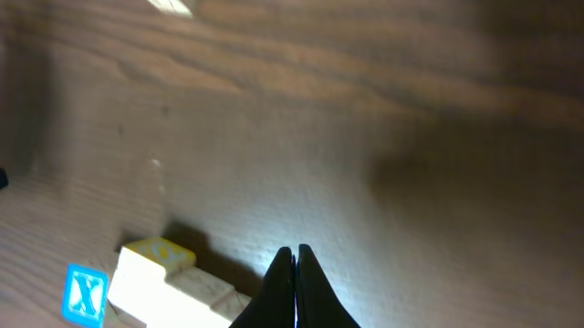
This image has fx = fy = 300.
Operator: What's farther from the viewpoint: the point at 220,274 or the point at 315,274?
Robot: The point at 220,274 is the farther one.
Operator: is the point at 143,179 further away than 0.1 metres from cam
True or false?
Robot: true
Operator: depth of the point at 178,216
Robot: The point at 178,216 sits about 0.187 metres away.
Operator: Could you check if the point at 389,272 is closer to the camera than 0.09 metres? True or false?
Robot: false
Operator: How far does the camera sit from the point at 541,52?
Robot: About 0.139 metres.
